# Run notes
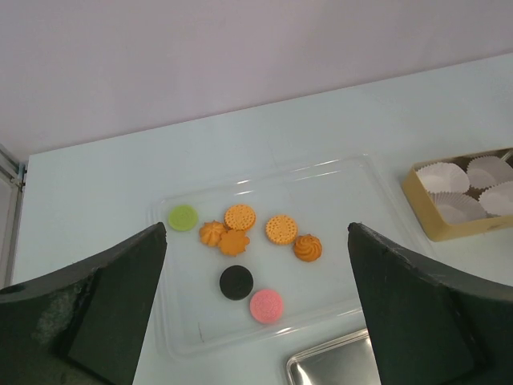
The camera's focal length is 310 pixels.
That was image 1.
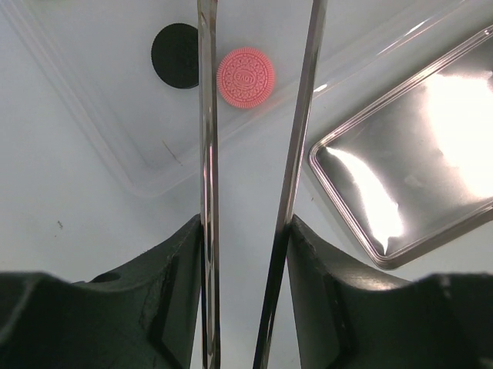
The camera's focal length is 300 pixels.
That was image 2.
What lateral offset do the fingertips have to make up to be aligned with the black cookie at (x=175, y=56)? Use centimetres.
Estimate: 5.3 cm left.
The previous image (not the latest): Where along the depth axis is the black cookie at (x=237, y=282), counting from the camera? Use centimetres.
I'd estimate 42.2 cm.
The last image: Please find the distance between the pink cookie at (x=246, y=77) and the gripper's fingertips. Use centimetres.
Roughly 12.5 cm.
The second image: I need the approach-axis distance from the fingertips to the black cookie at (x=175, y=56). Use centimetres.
The black cookie at (x=175, y=56): 13.6 cm.
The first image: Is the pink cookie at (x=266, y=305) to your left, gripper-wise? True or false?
false
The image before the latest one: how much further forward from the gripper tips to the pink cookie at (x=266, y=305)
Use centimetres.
Approx. 6.8 cm.
